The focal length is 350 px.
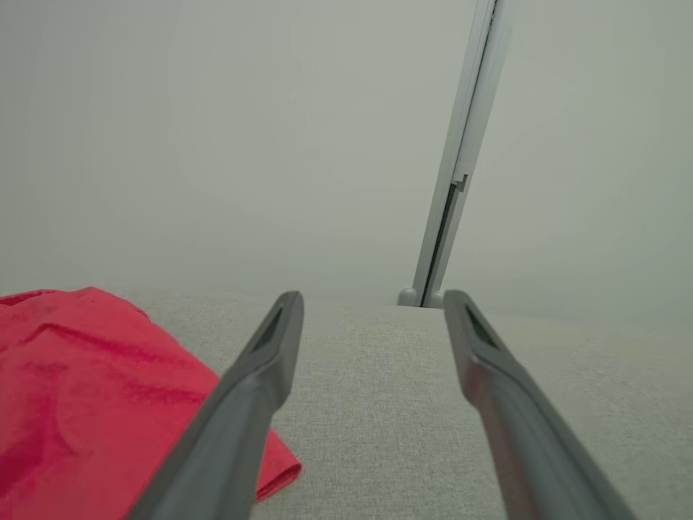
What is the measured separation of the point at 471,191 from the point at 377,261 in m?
0.240

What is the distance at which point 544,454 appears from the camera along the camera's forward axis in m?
0.054

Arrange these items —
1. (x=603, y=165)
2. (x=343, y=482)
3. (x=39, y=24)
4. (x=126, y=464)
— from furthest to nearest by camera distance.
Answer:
(x=603, y=165) → (x=39, y=24) → (x=343, y=482) → (x=126, y=464)

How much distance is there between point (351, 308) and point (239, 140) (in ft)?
1.330

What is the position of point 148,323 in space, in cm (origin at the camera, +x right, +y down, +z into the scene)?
(-14.8, 4.8, 27.7)

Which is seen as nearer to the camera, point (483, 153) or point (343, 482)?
point (343, 482)

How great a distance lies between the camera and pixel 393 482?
0.706 feet

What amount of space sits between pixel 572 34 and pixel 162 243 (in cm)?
85.7

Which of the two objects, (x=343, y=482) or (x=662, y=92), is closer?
(x=343, y=482)

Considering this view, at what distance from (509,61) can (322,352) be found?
603 millimetres

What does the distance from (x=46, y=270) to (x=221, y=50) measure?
1.863 feet

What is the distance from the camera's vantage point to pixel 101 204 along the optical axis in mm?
709

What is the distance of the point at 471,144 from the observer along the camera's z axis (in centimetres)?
66.9

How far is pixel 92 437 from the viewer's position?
20.2cm

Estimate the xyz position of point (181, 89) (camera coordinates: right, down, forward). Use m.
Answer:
(-0.276, -0.287, 0.631)

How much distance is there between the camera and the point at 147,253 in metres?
0.750

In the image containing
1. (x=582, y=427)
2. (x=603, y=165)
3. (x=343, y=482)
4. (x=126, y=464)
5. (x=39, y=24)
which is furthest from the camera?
(x=603, y=165)

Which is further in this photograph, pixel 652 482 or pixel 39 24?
pixel 39 24

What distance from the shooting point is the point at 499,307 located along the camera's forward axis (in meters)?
0.809

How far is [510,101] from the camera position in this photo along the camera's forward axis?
25.07 inches

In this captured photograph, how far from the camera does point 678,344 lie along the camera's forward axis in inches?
17.50

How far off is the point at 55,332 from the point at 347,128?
537mm

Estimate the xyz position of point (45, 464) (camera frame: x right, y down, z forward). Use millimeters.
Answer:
(-163, 111, 195)
